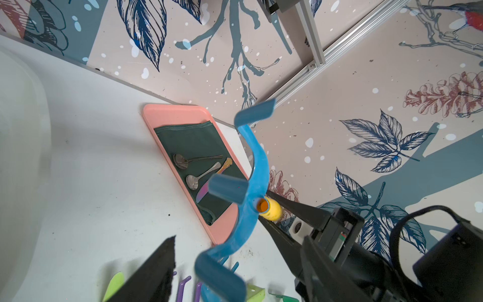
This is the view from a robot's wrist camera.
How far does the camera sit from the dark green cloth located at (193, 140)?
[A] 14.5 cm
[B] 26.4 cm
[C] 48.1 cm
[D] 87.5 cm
C
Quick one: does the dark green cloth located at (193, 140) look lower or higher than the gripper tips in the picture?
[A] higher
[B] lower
A
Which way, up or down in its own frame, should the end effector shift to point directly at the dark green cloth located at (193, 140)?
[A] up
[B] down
B
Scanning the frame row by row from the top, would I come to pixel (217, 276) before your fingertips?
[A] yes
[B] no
B
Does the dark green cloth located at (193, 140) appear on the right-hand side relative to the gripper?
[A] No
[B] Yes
A
